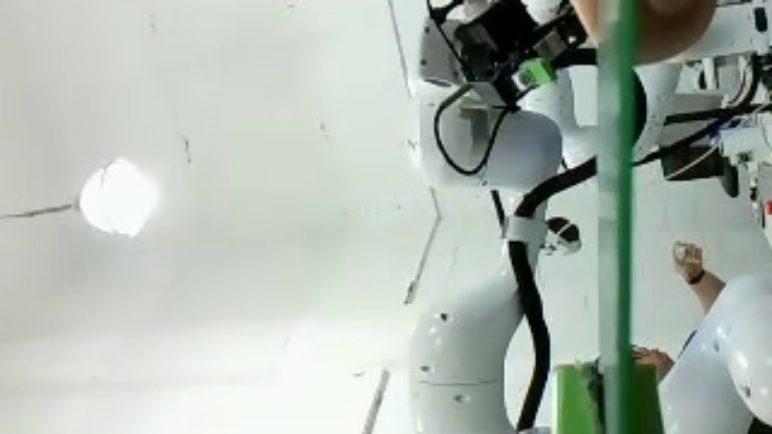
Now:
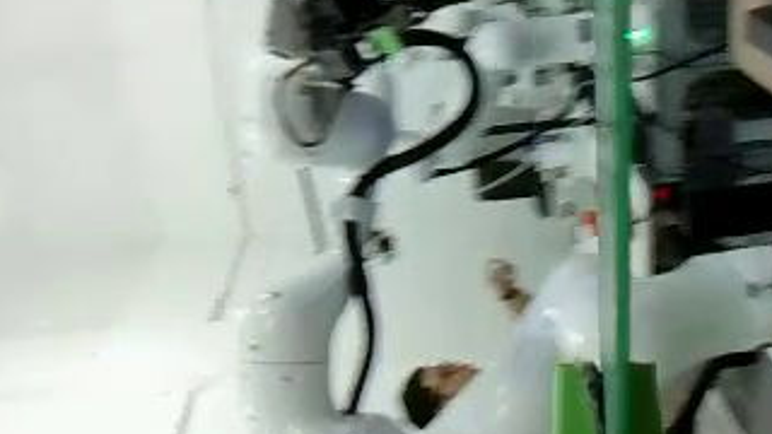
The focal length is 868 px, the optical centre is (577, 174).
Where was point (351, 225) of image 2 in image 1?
[518, 245]
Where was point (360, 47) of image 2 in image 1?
[515, 77]
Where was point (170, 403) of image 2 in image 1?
[360, 389]
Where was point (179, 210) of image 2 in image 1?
[369, 198]
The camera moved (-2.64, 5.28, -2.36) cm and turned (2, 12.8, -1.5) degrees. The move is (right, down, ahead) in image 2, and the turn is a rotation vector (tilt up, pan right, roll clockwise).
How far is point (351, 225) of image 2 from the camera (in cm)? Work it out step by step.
Same point in image 1: (518, 245)
Lens distortion: small
With the camera's turn undone = (518, 245) rotated by (-2, -12.8, 1.5) degrees = (314, 275)
Shift in y = 275 - 225 = 50 px
Pixels from centre = 275 - 174 = 101 px
Depth = (focal length * move down - pixels from centre * move ahead) / shift = (868 * 5.28 - 101 * (-2.36)) / 50 = (4583.04 - (-238.36)) / 50 = 4821.4 / 50 = 96.4 cm
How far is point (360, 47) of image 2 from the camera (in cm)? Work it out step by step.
Same point in image 1: (515, 77)
Lens distortion: small
With the camera's turn undone = (515, 77) rotated by (-2, -12.8, 1.5) degrees = (316, 100)
Shift in y = 100 - 47 = 53 px
Pixels from centre = 100 - 174 = -74 px
Depth = (focal length * move down - pixels from centre * move ahead) / shift = (868 * 5.28 - (-74) * (-2.36)) / 53 = (4583.04 - 174.64) / 53 = 4408.4 / 53 = 83.2 cm
